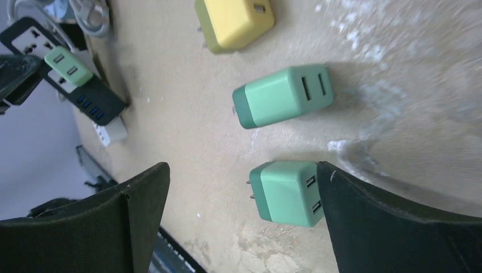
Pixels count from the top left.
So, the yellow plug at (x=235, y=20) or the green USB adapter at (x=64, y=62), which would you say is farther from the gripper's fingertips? The green USB adapter.
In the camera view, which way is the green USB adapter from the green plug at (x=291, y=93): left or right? Left.
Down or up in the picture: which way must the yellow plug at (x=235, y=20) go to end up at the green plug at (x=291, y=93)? Down.
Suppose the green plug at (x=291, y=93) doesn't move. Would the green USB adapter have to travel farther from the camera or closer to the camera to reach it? Closer.
